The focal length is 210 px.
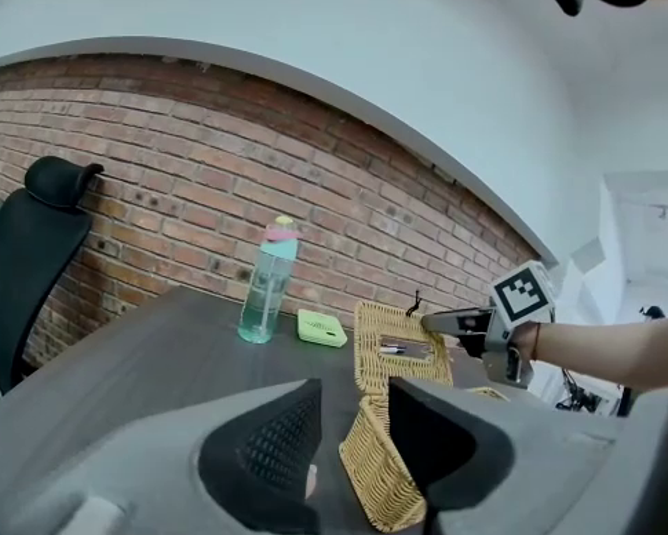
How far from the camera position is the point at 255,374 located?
32.9cm

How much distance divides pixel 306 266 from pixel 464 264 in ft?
2.237

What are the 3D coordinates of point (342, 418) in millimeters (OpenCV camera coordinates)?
(7, 235, 280)

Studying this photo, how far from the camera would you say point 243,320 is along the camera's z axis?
1.419ft

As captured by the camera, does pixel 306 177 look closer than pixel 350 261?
Yes

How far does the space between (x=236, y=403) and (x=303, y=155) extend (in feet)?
2.201

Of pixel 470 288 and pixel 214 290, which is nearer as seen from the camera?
pixel 214 290

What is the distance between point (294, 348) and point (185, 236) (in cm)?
46.0

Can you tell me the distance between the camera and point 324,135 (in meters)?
0.614

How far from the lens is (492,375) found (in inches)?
8.59

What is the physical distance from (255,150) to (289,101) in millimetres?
201

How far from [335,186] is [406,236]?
0.311 meters

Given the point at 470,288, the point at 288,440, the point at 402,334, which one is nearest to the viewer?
the point at 288,440

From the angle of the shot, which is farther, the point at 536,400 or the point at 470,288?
the point at 470,288

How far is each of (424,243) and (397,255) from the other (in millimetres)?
132

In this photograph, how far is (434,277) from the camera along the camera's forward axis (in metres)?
0.779

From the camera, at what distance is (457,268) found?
804mm

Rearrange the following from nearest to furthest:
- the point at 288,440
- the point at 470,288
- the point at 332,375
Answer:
the point at 288,440 < the point at 332,375 < the point at 470,288

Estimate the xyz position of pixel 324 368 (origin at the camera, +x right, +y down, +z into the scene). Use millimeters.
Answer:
(-24, 215, 416)

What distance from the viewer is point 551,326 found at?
0.570ft

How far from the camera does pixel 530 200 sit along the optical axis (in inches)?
27.74

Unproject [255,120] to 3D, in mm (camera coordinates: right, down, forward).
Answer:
(-252, -451, 561)

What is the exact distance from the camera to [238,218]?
0.596 meters
